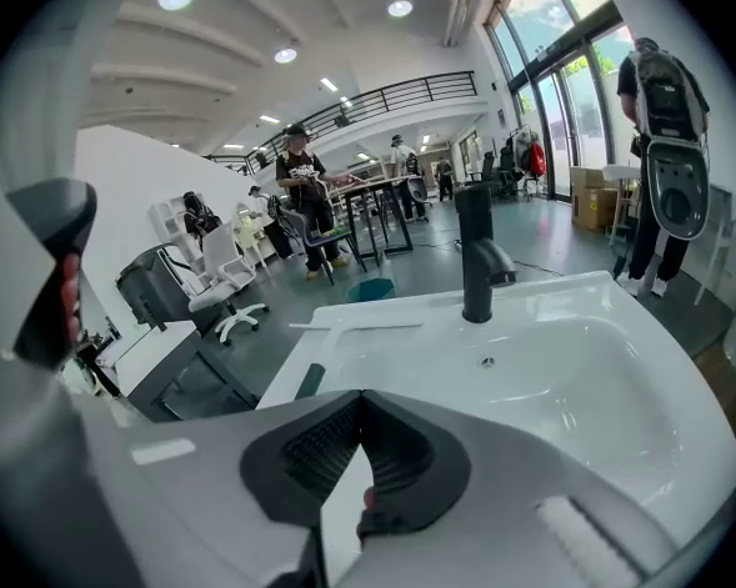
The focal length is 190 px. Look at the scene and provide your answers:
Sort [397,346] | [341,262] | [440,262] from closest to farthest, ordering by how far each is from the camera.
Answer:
[397,346]
[440,262]
[341,262]

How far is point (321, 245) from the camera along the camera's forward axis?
1.537 metres

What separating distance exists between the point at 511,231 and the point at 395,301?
7.114ft

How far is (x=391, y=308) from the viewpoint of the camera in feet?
1.090

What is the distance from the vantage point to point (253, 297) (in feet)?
6.855

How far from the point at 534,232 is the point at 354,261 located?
6.627ft

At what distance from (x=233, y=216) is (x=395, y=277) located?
3884 mm

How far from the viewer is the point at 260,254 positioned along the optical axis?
3.689m

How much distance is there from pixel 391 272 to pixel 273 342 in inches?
43.02

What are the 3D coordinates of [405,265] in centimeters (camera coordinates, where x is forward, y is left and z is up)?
(168.3, -34.1, 26.2)

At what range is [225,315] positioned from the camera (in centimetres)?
182.9

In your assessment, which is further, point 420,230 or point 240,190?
point 240,190

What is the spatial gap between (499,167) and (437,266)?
3.475 metres

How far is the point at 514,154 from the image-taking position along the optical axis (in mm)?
2527

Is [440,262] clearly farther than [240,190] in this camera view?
No

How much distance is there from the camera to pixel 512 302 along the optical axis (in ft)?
0.844

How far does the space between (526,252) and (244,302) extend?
2.958 metres

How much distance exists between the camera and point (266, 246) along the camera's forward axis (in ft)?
12.796

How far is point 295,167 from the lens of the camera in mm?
1574

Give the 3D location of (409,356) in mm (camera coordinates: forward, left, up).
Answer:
(250, -57, -87)

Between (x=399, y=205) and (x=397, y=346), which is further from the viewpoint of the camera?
(x=399, y=205)

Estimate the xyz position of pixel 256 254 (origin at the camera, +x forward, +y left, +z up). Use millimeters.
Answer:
(3516, 2305, 840)

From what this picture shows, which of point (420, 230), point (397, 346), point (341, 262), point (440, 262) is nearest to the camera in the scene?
point (397, 346)
